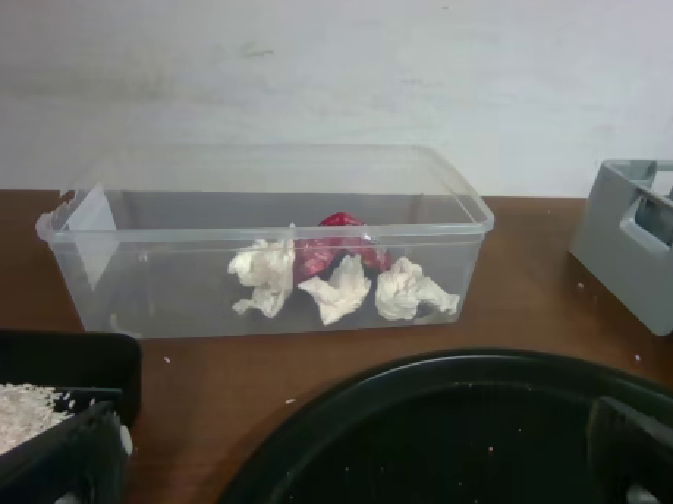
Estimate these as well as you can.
Tell me if the spot at x=398, y=151 is farther away than the spot at x=72, y=224.
Options: No | Yes
Yes

Guess how far the spot at x=38, y=27 is from the lens.
Options: 32.9 centimeters | 13.9 centimeters | 50.6 centimeters | 21.4 centimeters
50.6 centimeters

Range to the spot at x=286, y=104?
Options: 112.2 centimeters | 57.4 centimeters
57.4 centimeters

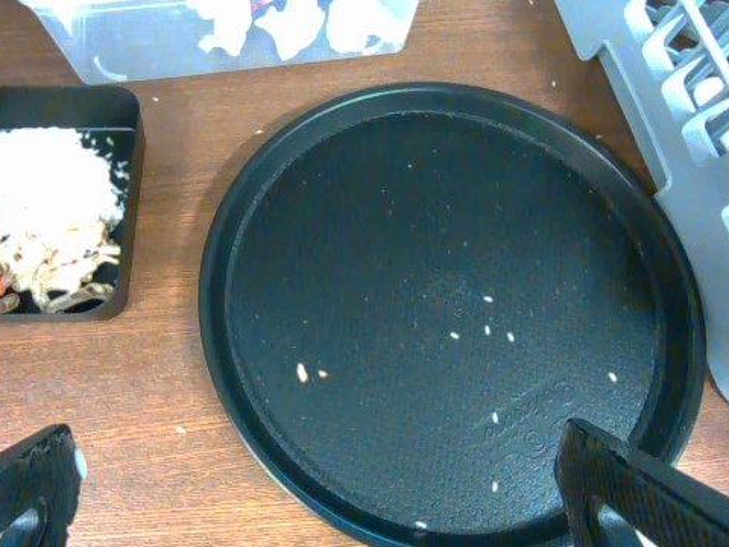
Tell me if the spot at x=594, y=442 is farther away than the spot at x=2, y=128.
Options: Yes | No
No

Guess how far the spot at x=609, y=395 is from the lens.
Options: 36.4 centimeters | 77.3 centimeters | 164.2 centimeters
36.4 centimeters

Range to the spot at x=173, y=66?
Options: 41.4 centimeters | 59.3 centimeters
41.4 centimeters

